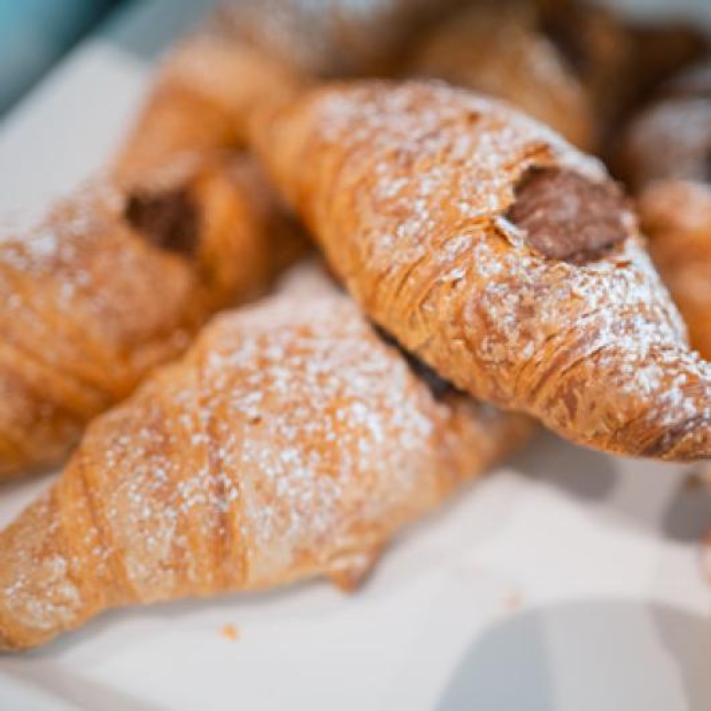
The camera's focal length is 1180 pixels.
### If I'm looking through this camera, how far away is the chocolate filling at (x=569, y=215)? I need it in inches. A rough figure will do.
11 in.

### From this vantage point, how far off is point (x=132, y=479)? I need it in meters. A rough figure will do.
Roughly 0.26 m.

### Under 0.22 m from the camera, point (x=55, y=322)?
Nope.

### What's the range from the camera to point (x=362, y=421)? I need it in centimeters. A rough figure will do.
Looks like 27 cm.

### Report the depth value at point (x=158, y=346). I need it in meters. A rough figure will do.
Somewhere near 0.30 m.

